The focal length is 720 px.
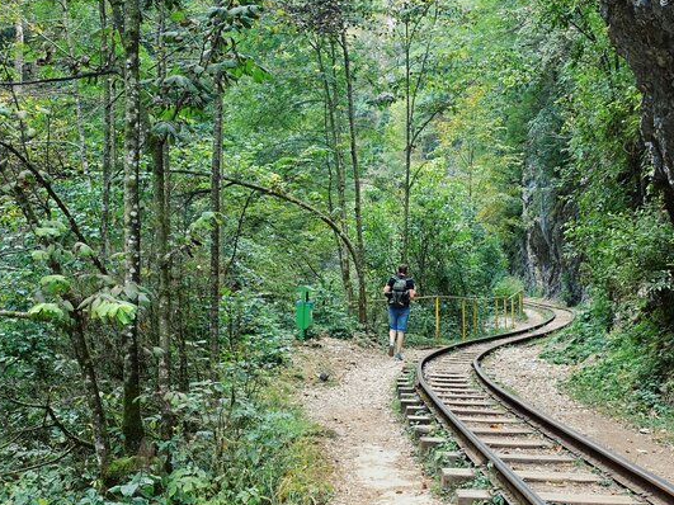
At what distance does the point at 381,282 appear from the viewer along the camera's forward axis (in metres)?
24.4

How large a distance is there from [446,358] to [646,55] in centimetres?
829

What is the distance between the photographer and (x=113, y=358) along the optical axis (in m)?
7.87

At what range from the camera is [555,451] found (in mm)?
8157

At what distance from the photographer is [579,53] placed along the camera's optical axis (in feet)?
54.4

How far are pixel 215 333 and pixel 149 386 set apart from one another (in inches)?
58.9

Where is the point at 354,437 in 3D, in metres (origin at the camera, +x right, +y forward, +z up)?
(0.24, 9.57, -2.53)

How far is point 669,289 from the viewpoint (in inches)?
492

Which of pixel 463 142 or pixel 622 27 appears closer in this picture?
pixel 622 27

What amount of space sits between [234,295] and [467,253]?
712 inches

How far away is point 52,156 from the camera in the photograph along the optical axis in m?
8.94

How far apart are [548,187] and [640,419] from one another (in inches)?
793

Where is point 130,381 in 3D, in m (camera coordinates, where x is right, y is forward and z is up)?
(-1.88, 6.40, -1.18)

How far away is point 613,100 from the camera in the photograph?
48.1 ft

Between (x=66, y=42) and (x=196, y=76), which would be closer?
(x=196, y=76)

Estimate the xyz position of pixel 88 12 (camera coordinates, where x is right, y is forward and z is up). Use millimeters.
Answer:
(-4784, 14529, 4510)

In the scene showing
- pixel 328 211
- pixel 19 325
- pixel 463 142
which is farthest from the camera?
pixel 463 142

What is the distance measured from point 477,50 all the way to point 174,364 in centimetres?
1976

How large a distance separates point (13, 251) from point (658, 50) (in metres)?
8.61

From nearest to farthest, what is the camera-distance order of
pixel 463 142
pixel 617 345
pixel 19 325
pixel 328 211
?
pixel 19 325 < pixel 617 345 < pixel 328 211 < pixel 463 142

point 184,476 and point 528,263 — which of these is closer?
point 184,476

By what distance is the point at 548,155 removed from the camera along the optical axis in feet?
93.0

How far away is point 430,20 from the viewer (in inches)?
844
